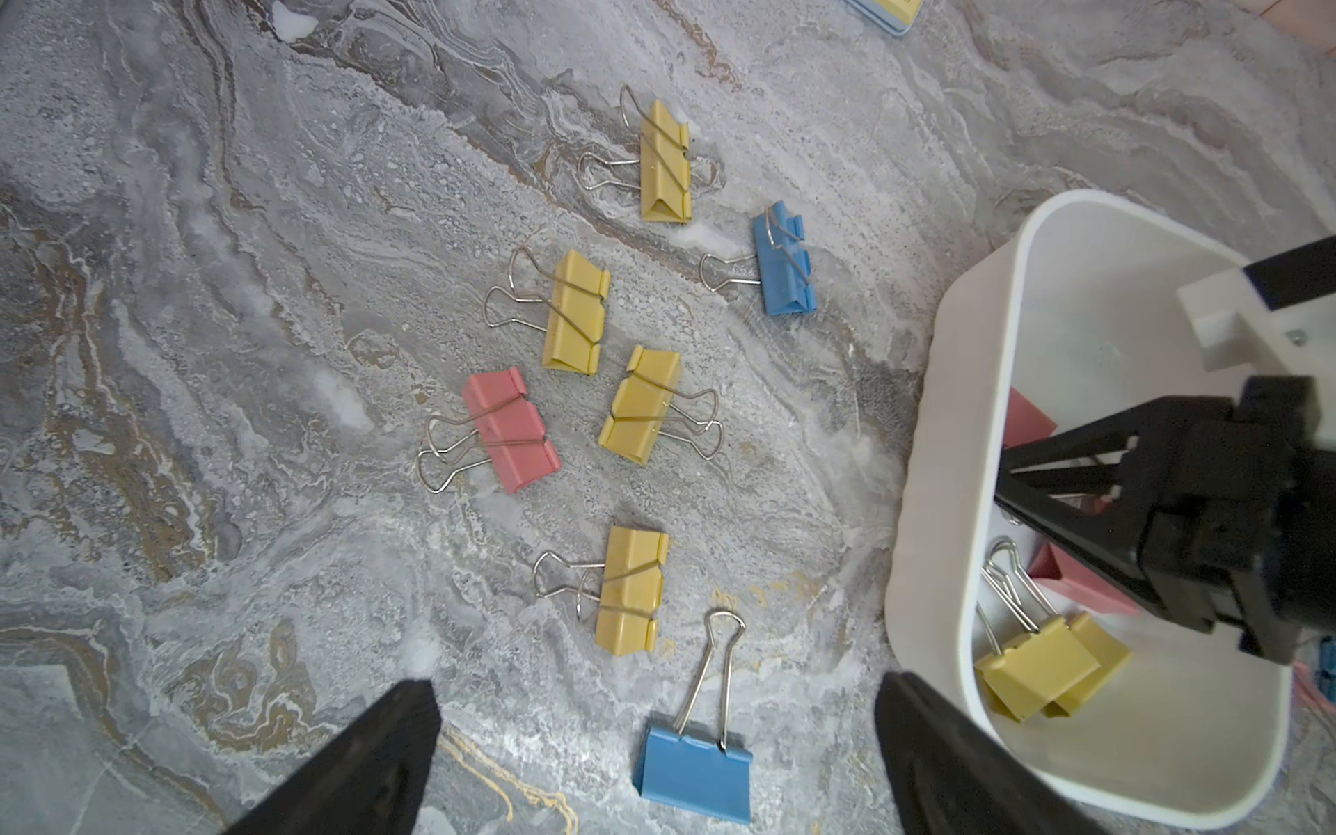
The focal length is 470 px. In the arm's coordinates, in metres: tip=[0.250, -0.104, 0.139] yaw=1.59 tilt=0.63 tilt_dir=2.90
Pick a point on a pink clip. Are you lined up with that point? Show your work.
Pink clip: pixel (508, 422)
Where the gripper would land if it went straight down: (609, 589)
Offset right in the picture: about -0.046 m
Offset up in the picture: about 0.069 m
Picture right, in the arm's axes = (cos(yaw), sin(yaw)) = (cos(1.59), sin(1.59)) = (-0.019, 1.000)
Picture up, in the arm's axes = (-sin(yaw), cos(yaw)) = (-1.000, -0.019)
Move = offset right * picture right + offset up * picture up = -0.046 * (-0.019, 1.000) + 0.069 * (-1.000, -0.019) = (-0.068, -0.047) m
New position = tip + move = (0.250, -0.104) + (-0.068, -0.047) = (0.182, -0.151) m
Length of the move = sqrt((-0.068)^2 + (-0.047)^2) = 0.083 m
Lined up (within 0.02 m)? 0.083 >= 0.02, so no
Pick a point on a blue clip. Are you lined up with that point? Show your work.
Blue clip: pixel (776, 227)
Where the gripper would land if it went straight down: (609, 589)
Offset right in the picture: about 0.082 m
Offset up in the picture: about 0.162 m
Picture right, in the arm's axes = (cos(yaw), sin(yaw)) = (cos(1.59), sin(1.59)) = (-0.019, 1.000)
Picture up, in the arm's axes = (-sin(yaw), cos(yaw)) = (-1.000, -0.019)
Move = offset right * picture right + offset up * picture up = 0.082 * (-0.019, 1.000) + 0.162 * (-1.000, -0.019) = (-0.164, 0.079) m
New position = tip + move = (0.250, -0.104) + (-0.164, 0.079) = (0.086, -0.025) m
Length of the move = sqrt((-0.164)^2 + 0.079^2) = 0.182 m
Lined up (within 0.02 m)? 0.182 >= 0.02, so no
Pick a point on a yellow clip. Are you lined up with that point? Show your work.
Yellow clip: pixel (577, 314)
Where the gripper would land if it went straight down: (609, 589)
Offset right in the picture: about -0.016 m
Offset up in the picture: about 0.116 m
Picture right, in the arm's axes = (cos(yaw), sin(yaw)) = (cos(1.59), sin(1.59)) = (-0.019, 1.000)
Picture up, in the arm's axes = (-sin(yaw), cos(yaw)) = (-1.000, -0.019)
Move = offset right * picture right + offset up * picture up = -0.016 * (-0.019, 1.000) + 0.116 * (-1.000, -0.019) = (-0.116, -0.018) m
New position = tip + move = (0.250, -0.104) + (-0.116, -0.018) = (0.134, -0.122) m
Length of the move = sqrt((-0.116)^2 + (-0.018)^2) = 0.117 m
Lined up (within 0.02 m)? 0.117 >= 0.02, so no
